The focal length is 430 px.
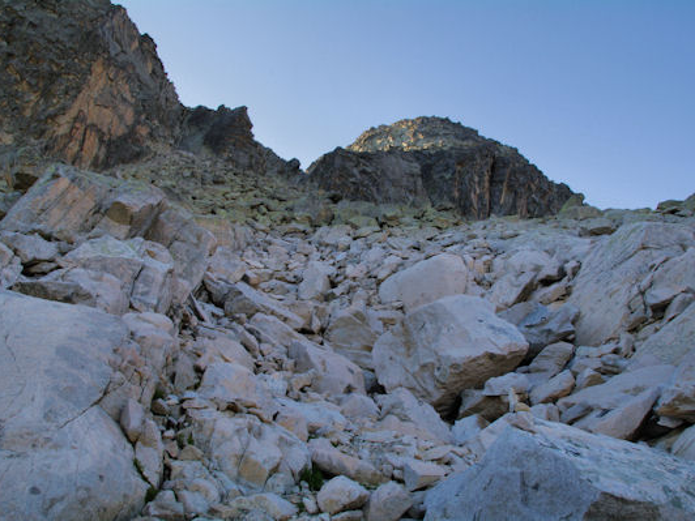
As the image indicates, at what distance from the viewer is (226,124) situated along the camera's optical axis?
27.8m

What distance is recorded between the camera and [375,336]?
910 cm

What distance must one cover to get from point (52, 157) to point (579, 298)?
1928cm

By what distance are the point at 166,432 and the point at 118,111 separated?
21726mm

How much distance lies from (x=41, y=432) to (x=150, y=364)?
4.02 feet

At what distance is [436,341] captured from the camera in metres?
6.55

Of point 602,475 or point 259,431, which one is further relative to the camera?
point 259,431

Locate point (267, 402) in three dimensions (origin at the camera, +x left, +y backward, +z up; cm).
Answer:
(82, -442, -146)

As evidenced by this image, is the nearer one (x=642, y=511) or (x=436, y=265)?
(x=642, y=511)

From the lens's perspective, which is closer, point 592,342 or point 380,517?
point 380,517

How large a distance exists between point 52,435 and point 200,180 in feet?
69.5

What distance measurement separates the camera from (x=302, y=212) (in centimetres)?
1911

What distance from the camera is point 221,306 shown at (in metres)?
8.31

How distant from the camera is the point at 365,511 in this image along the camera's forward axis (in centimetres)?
323

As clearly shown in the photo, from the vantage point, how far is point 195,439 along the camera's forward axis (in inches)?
136

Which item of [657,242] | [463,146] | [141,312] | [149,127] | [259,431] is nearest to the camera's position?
[259,431]

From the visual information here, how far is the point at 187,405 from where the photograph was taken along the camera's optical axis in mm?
3730

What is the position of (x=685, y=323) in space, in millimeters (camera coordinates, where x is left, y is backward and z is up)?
(-4346, -5593, -807)

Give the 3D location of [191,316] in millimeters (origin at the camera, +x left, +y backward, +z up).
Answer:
(2308, -6381, -830)

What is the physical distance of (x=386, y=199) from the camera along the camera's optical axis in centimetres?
2350

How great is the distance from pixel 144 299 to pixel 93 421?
8.61 ft

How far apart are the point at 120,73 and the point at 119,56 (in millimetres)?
954

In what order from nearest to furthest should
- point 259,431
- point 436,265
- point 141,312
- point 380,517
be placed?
point 380,517, point 259,431, point 141,312, point 436,265
